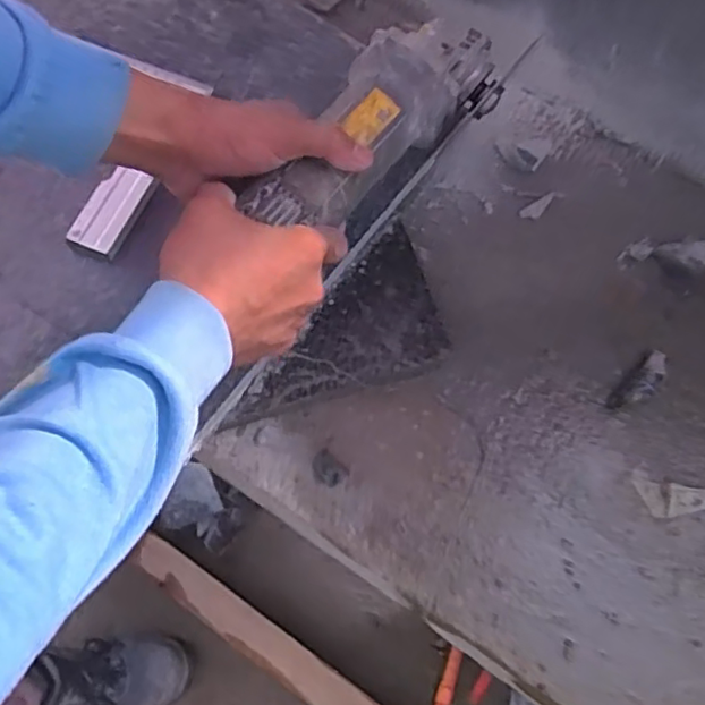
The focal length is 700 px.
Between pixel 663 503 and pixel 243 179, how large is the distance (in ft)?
1.219

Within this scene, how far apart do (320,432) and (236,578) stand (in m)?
0.726

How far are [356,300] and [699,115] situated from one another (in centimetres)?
31.4

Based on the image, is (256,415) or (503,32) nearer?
(256,415)

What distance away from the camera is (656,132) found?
1.934ft

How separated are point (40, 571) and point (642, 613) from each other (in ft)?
1.300

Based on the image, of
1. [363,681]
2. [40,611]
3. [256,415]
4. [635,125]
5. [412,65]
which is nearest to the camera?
[40,611]

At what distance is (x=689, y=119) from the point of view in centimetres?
56.6

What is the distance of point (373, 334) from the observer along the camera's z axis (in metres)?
0.524

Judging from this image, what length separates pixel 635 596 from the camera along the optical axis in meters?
0.484

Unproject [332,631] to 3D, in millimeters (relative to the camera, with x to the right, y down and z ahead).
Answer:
(-32, 453, 1134)

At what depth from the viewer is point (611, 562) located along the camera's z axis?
49.1cm

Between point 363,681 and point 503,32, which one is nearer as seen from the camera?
point 503,32

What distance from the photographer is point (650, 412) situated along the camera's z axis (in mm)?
534

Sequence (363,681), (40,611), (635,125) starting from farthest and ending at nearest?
(363,681) > (635,125) > (40,611)

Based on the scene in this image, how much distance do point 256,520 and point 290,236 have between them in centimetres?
84.3

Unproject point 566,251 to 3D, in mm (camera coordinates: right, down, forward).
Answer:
(178, -84, 582)

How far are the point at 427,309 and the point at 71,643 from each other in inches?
33.88

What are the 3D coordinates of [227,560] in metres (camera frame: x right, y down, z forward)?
(-0.206, 0.342, 1.153)

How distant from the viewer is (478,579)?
0.483m

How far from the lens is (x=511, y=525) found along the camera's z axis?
1.630 ft

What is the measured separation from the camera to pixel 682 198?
0.596 m

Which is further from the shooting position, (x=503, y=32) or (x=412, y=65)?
(x=503, y=32)
